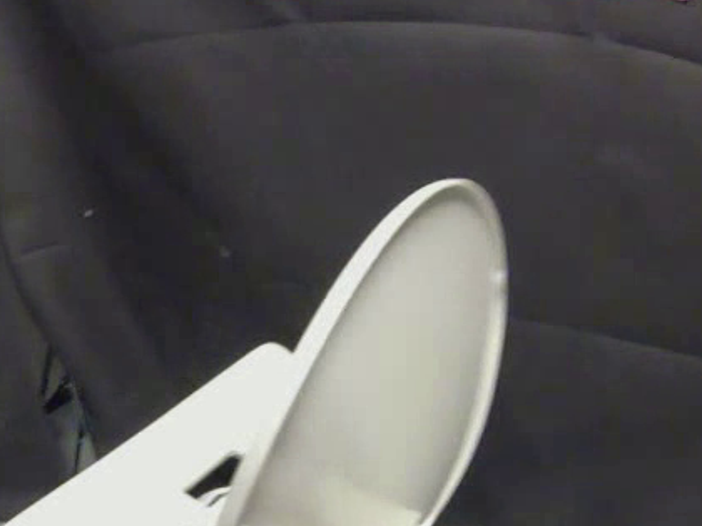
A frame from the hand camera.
farthest of the white tank at <139, 490> and the spot at <425, 126> ... The spot at <425, 126>.
distance from camera to the spot at <149, 319> ... 98 centimeters.
the spot at <139, 298> distance from lens ... 97 centimeters.
farther from lens, the spot at <20, 227> or the spot at <141, 523> ... The spot at <20, 227>.
direct distance the spot at <141, 523>–the white tank at <139, 490> ... 4 centimeters.
